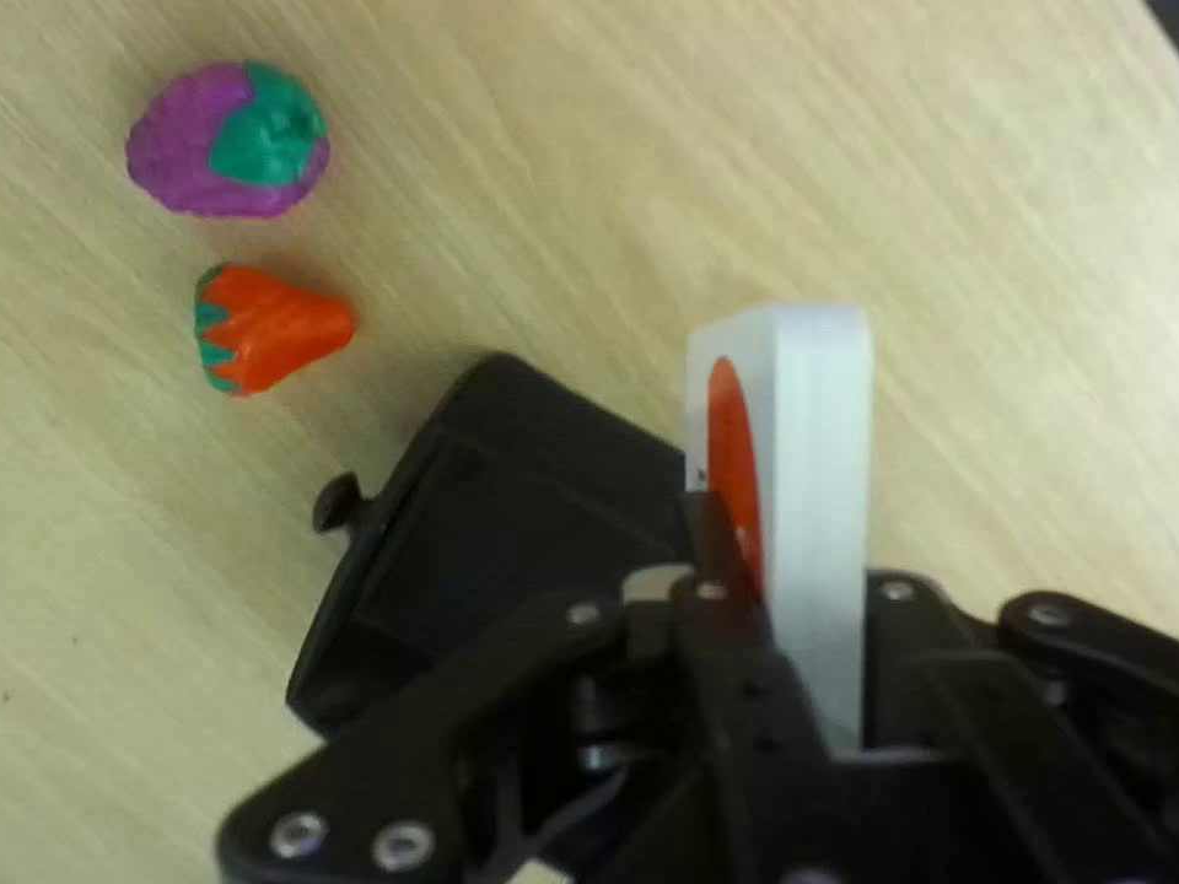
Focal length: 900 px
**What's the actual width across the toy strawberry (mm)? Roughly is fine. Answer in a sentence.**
I'd estimate 45 mm.

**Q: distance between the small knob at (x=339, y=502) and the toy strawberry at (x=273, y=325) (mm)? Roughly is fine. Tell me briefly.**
roughly 71 mm

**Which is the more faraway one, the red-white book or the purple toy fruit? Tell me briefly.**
the purple toy fruit

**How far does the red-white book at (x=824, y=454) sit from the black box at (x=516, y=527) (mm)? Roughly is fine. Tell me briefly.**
Roughly 236 mm.

